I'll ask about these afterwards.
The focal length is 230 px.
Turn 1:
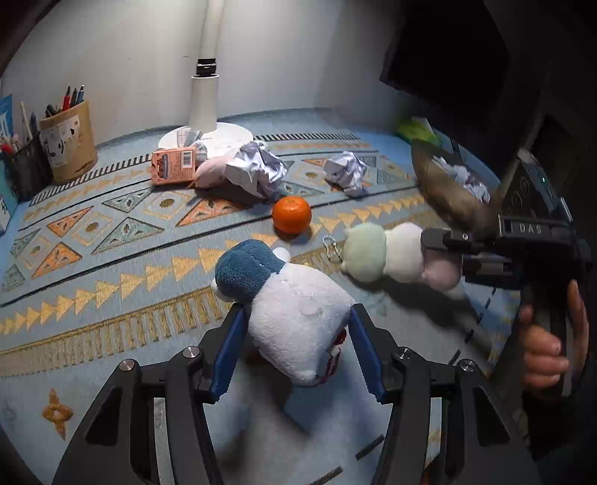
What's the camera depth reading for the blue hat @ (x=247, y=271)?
0.12 meters
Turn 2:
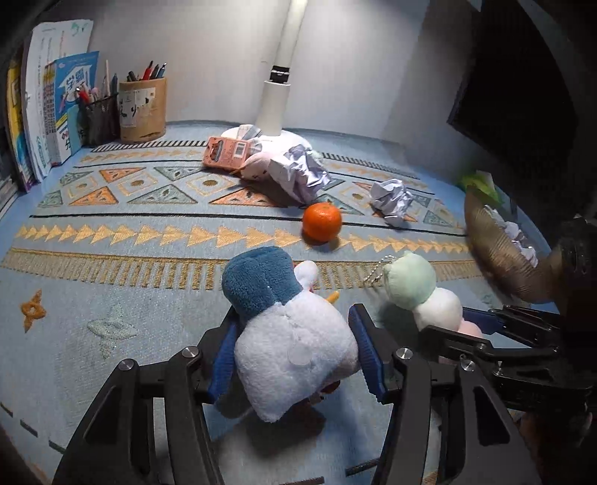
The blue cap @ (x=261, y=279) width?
0.03 meters
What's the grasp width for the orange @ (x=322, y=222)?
0.04 meters
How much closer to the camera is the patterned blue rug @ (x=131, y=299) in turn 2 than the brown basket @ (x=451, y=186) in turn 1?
0.13 meters
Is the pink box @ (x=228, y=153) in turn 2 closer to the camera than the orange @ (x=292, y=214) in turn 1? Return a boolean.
False
